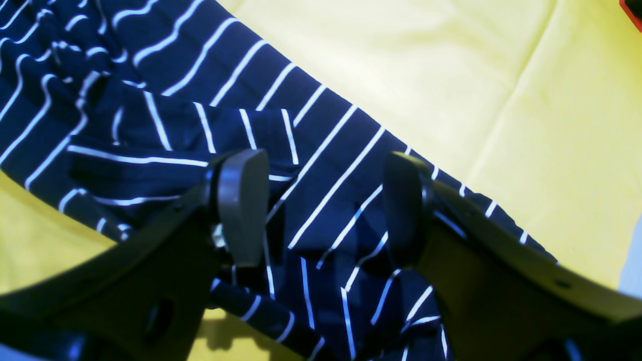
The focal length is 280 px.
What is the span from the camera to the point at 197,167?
0.527 ft

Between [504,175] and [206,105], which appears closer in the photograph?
[206,105]

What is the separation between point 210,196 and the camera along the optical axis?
0.083 metres

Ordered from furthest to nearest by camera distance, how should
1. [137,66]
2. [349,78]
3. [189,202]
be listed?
[349,78], [137,66], [189,202]

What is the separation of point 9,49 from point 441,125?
308mm

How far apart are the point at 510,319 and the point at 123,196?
0.178 metres

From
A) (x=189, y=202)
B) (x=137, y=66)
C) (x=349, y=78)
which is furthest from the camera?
(x=349, y=78)

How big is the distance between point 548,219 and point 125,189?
0.363 metres

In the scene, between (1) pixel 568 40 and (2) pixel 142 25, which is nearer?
(2) pixel 142 25

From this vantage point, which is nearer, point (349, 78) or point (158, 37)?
point (158, 37)

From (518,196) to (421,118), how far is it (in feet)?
0.431

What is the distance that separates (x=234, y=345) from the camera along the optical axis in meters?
0.200

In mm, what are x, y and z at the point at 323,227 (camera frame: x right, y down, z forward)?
(1, 30, 179)

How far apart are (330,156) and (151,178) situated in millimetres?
106

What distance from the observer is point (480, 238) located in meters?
0.066

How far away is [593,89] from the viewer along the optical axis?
0.309 metres

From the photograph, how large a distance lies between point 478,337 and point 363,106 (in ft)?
0.630

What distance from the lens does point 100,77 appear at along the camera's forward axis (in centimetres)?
15.2

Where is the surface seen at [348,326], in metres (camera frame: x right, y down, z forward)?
(0.018, 0.096, 0.181)

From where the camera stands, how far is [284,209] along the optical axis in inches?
6.97

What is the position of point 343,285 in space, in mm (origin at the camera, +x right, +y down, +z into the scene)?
(14, 70, 185)

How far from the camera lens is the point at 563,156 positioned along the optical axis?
0.951ft

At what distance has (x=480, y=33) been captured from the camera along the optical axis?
0.271m
